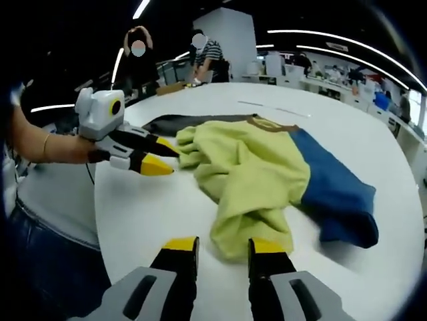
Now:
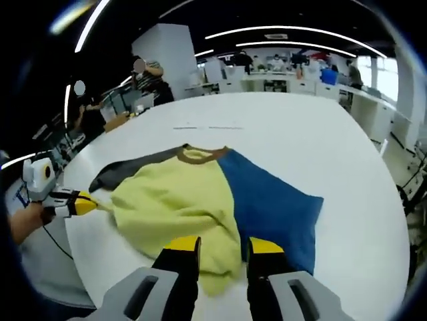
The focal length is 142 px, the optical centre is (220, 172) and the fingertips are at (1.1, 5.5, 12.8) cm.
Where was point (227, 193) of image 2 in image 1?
[300, 161]
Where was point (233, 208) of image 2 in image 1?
[308, 174]
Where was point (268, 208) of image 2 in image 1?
[337, 182]
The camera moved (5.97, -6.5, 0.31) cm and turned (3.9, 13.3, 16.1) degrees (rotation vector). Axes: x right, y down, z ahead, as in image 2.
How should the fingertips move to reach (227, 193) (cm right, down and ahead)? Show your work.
Same point in image 1: (300, 161)
Lens distortion: too large to triangulate
Estimated depth ≈ 21.8 cm
Right of the camera = (x - centre x) · depth / focal length = (227 - 220) · 21.8 / 142 = 1.1 cm
Down from the camera = (y - centre y) · depth / focal length = (193 - 172) · 21.8 / 142 = 3.2 cm
From the fingertips = (right, down, depth) - fingertips = (1.1, 3.2, 21.8) - (1.1, 5.5, 12.8) = (0.0, -2.3, 9.0) cm
Between the fingers? no
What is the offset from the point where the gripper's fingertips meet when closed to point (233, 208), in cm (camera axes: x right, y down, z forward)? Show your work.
Same point in image 1: (308, 174)
Lens distortion: too large to triangulate
Estimated depth ≈ 19.2 cm
Right of the camera = (x - centre x) · depth / focal length = (233 - 220) · 19.2 / 142 = 1.8 cm
Down from the camera = (y - centre y) · depth / focal length = (208 - 172) · 19.2 / 142 = 4.9 cm
From the fingertips = (right, down, depth) - fingertips = (1.8, 4.9, 19.2) - (1.1, 5.5, 12.8) = (0.7, -0.6, 6.4) cm
Between the fingers? no
